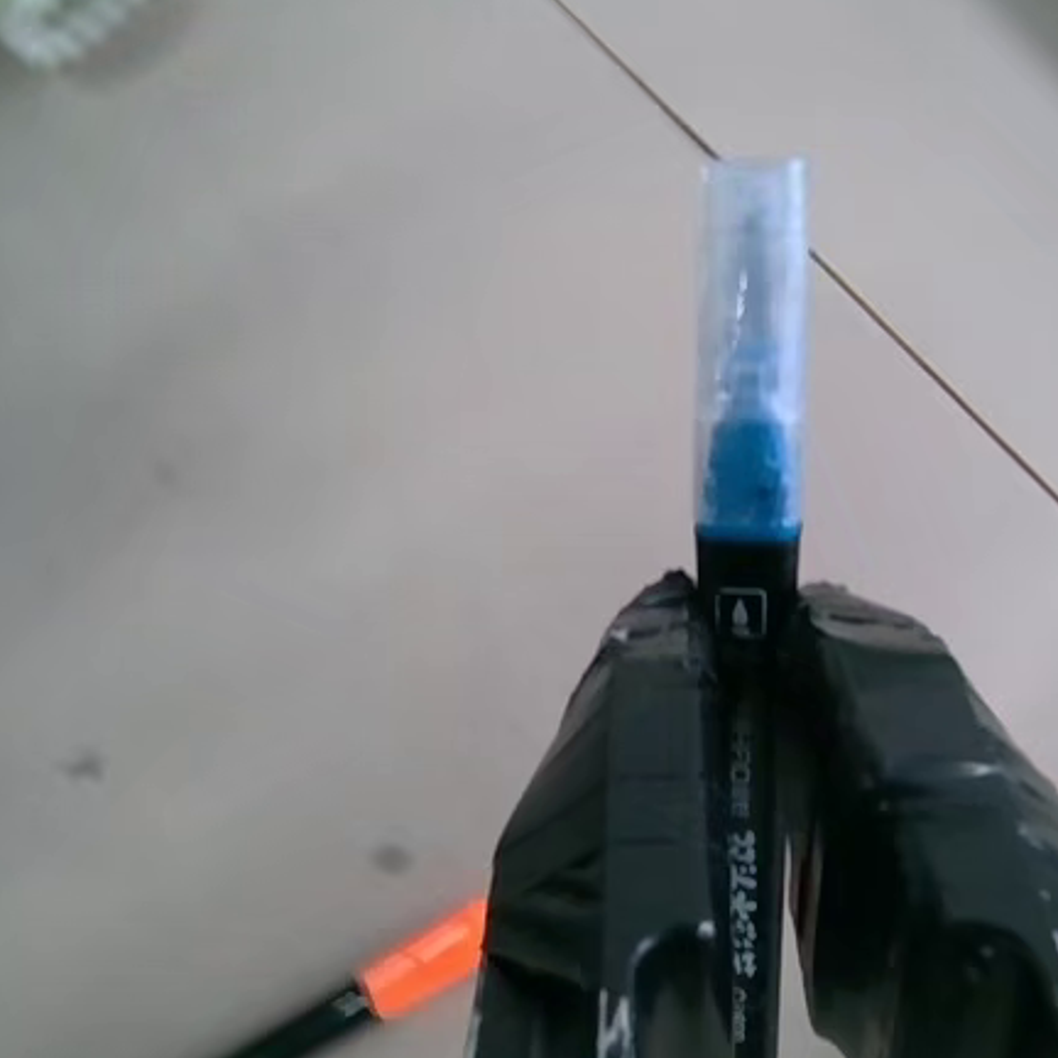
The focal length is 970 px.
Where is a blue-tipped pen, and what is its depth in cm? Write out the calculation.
Location: (748, 363)
Edges: (748, 543), (756, 161)
Size in the image = sqrt((756 - 748)**2 + (543 - 161)**2) = 382 px
Real size ~ 3.7 cm
Distance = focal length * real size / size in the image = 970 * 3.7 / 382 = 9.4 cm
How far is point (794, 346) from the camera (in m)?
0.093
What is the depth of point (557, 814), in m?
0.065
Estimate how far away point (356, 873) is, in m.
0.196
